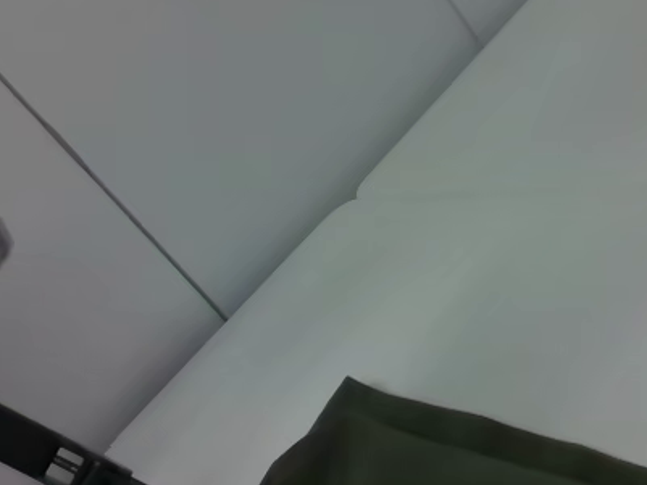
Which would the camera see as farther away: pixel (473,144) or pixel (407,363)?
pixel (473,144)

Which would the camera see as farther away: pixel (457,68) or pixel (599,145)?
pixel (457,68)

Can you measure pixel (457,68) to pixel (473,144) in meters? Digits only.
0.214

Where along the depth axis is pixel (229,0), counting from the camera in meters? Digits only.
0.879

